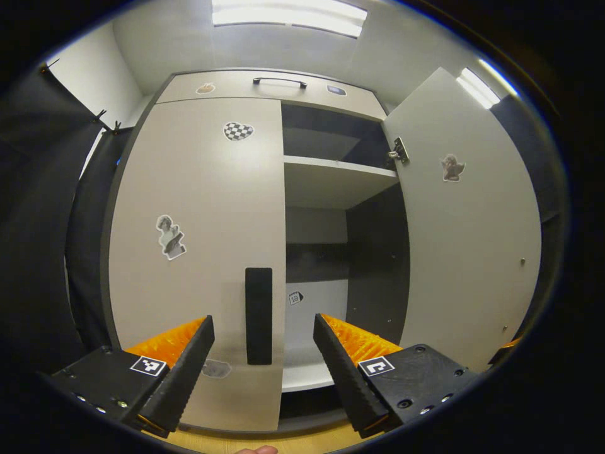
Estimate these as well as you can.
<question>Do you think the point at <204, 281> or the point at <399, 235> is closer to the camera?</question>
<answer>The point at <204, 281>.</answer>
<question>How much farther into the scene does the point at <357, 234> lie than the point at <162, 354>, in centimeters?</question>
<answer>48.0 cm.</answer>
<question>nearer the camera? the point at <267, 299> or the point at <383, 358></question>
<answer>The point at <383, 358>.</answer>
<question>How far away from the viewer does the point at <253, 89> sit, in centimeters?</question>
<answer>30.6 cm.</answer>
